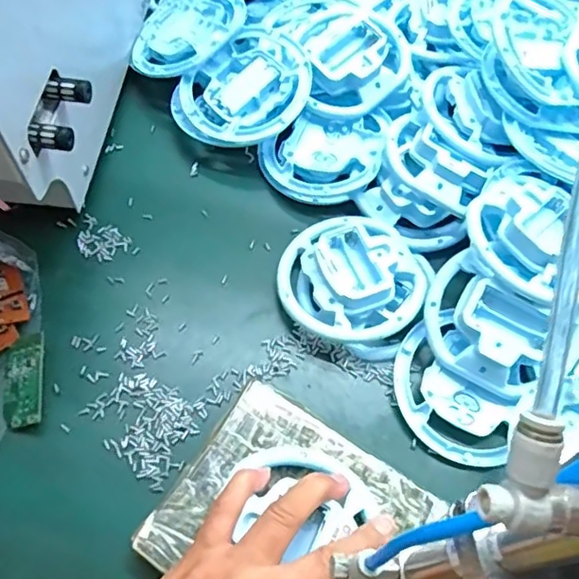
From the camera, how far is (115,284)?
42.5cm

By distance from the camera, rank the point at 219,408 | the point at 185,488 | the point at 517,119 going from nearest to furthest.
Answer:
the point at 185,488 → the point at 219,408 → the point at 517,119

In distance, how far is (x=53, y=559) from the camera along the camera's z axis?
33.8cm

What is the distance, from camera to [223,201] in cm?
46.8

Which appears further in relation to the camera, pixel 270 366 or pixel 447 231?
pixel 447 231

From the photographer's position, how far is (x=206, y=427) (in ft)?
1.243

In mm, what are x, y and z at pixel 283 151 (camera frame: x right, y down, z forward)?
(-5, -110, 467)

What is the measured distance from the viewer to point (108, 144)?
1.576 ft

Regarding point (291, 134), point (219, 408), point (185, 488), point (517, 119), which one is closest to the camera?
point (185, 488)

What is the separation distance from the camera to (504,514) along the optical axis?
10.4cm

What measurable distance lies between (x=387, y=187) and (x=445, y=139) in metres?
0.057

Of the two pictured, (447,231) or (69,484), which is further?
(447,231)

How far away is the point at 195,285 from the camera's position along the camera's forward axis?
430 mm

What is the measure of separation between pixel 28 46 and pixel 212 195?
0.564 ft

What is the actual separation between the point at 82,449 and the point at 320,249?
0.204m

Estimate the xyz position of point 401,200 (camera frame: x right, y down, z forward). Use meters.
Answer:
(0.084, -0.067, 0.438)

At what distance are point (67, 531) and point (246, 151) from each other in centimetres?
30.8

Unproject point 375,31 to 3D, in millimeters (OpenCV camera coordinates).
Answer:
(69, -209, 474)

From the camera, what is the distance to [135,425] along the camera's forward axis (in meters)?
0.376

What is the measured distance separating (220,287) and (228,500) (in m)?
0.168

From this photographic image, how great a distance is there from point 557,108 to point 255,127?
0.226 m

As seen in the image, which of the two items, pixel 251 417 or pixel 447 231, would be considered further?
pixel 447 231

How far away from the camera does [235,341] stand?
0.410m
